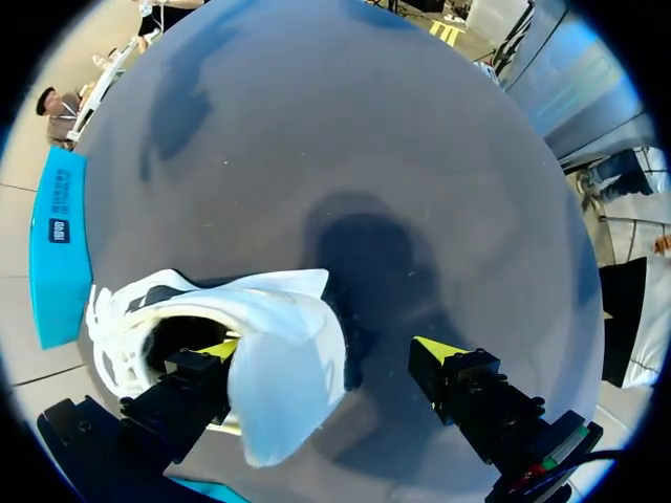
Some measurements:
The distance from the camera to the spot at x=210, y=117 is 7.2 inches.
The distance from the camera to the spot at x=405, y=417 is 6.1 inches.
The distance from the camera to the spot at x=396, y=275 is 6.3 inches.
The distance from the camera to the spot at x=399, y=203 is 6.3 inches.
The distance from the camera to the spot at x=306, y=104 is 6.7 inches.
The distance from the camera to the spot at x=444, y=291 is 6.1 inches.
